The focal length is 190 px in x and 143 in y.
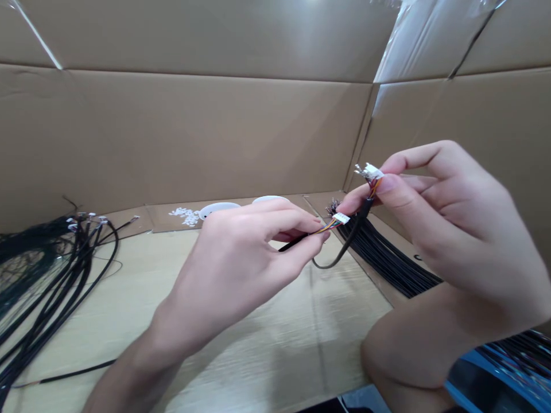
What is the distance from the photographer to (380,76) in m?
0.478

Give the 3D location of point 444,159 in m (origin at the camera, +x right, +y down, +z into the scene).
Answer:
(0.092, -0.034, 0.099)

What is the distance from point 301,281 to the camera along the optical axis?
38.3 centimetres

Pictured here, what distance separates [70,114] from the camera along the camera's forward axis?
16.35 inches

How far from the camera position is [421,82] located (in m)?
0.381

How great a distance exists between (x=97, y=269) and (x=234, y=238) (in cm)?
48.9

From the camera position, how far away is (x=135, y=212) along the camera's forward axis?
23.43 inches

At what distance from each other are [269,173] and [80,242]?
554mm

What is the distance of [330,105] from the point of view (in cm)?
53.2

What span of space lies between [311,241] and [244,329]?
11.20 inches

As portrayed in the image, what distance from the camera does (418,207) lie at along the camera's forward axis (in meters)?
0.106

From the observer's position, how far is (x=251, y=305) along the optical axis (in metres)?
0.105

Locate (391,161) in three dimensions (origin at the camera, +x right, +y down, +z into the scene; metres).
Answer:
(0.074, -0.038, 0.116)

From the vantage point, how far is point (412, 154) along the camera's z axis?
0.109 m

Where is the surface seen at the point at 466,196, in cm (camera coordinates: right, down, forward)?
(9.7, -0.7, 9.2)
